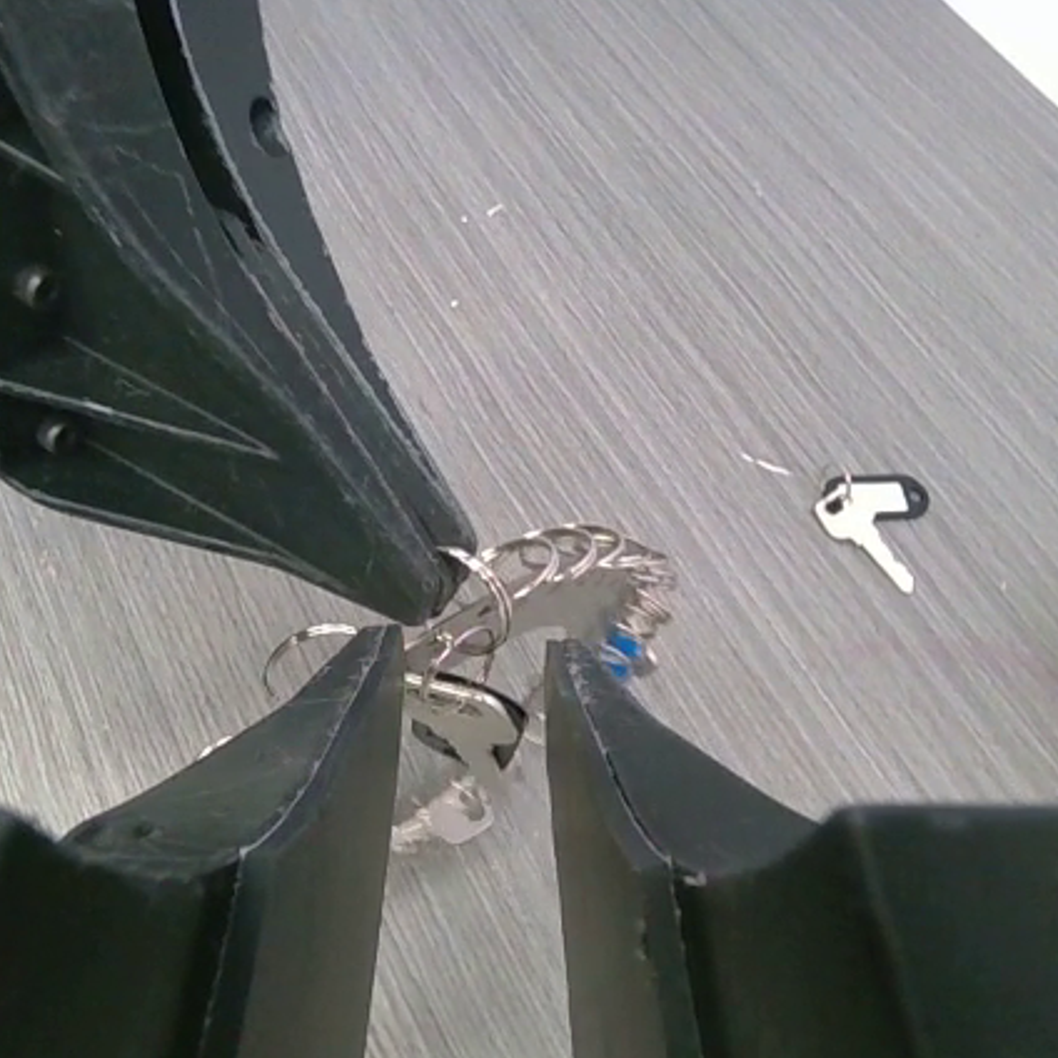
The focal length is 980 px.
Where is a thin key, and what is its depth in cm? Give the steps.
Position in the image: (849, 522)
Edge pixels: (822, 501), (907, 566)
Size in the image = sqrt((907 - 822)^2 + (566 - 501)^2) = 107 px
True size ≈ 4.4 cm
Distance from the camera = focal length * true size / size in the image = 980 * 4.4 / 107 = 40.3 cm
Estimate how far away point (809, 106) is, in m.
0.551
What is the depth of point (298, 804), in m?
0.083
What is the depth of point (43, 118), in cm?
11.8
